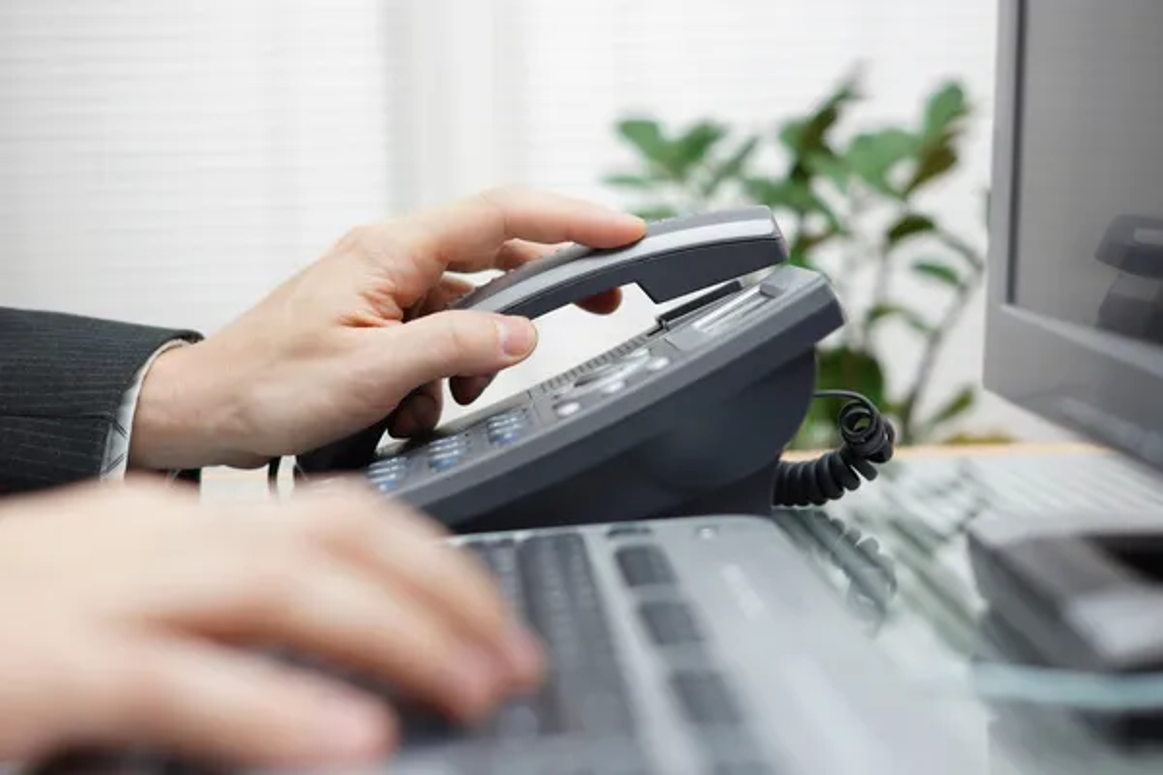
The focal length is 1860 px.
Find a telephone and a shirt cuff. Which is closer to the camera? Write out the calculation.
Telephone: pixel (646, 394), depth ≈ 64.3 cm
Shirt cuff: pixel (126, 421), depth ≈ 77.8 cm
Comparison: 64.3 < 77.8
Closer: telephone
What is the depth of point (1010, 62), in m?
0.791
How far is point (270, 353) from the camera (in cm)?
78.2
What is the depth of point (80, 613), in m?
0.438
